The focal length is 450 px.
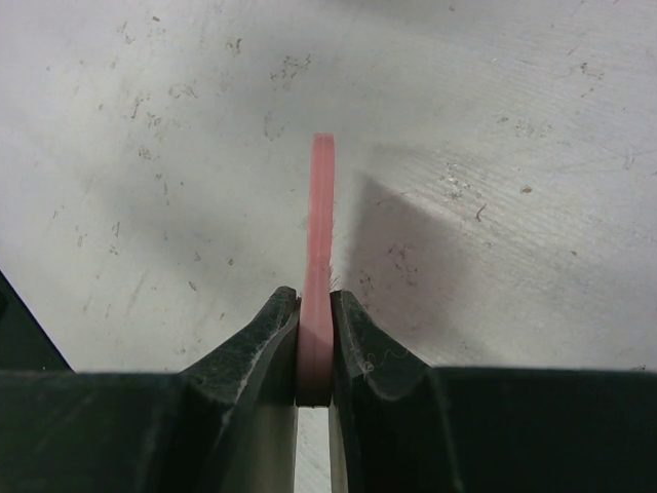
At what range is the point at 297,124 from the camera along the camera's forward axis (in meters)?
0.340

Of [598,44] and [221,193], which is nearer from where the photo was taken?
[598,44]

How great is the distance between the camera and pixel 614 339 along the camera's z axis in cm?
22.5

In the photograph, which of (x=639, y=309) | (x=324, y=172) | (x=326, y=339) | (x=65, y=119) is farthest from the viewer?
(x=65, y=119)

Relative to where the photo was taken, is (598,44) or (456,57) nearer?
(598,44)

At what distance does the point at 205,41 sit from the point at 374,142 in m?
0.208

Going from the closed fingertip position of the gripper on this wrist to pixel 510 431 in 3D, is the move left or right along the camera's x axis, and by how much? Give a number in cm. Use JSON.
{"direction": "right", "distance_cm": 1.7}

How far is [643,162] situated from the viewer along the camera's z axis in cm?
22.9

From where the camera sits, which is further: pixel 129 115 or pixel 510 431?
pixel 129 115

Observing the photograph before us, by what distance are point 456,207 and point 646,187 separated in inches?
3.78

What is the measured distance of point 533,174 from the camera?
0.254 meters

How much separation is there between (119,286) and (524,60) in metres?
0.382

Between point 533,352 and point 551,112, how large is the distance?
0.135m

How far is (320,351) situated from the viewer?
0.113 meters

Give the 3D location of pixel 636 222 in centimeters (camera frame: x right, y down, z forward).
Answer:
(15.7, -1.2, 22.7)

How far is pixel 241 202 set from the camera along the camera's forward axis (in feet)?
1.173

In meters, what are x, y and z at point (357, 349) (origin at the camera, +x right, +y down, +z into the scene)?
(0.006, 0.021, 0.091)

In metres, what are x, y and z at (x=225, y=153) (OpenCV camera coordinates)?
(-0.087, -0.078, 0.374)

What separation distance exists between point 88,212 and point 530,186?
420 millimetres

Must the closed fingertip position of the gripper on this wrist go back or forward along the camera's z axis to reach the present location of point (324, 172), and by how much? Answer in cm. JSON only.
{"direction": "forward", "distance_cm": 3.3}

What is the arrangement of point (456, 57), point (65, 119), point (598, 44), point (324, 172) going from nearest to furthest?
point (324, 172), point (598, 44), point (456, 57), point (65, 119)

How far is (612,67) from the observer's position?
0.241 m

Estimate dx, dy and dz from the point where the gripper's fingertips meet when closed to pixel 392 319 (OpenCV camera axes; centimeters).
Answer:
(4.6, 2.9, 13.5)

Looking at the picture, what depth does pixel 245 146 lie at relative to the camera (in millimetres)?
363

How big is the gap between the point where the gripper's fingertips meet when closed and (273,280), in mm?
187

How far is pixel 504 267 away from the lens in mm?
255

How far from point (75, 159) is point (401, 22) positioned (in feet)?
1.243
